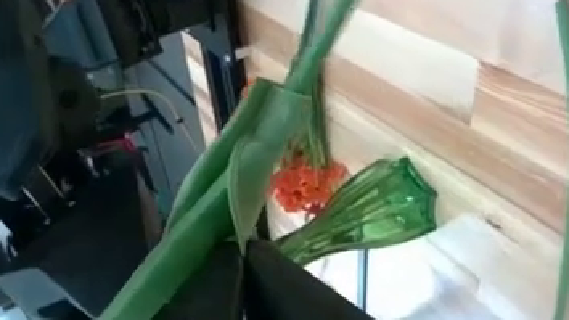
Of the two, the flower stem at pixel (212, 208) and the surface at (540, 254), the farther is the surface at (540, 254).
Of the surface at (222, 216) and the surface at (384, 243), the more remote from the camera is the surface at (384, 243).
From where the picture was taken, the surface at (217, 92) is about 636 mm away.
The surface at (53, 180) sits 171 mm from the camera.
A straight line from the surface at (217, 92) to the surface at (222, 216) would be 552 mm long.
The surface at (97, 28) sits 458 mm from the camera.
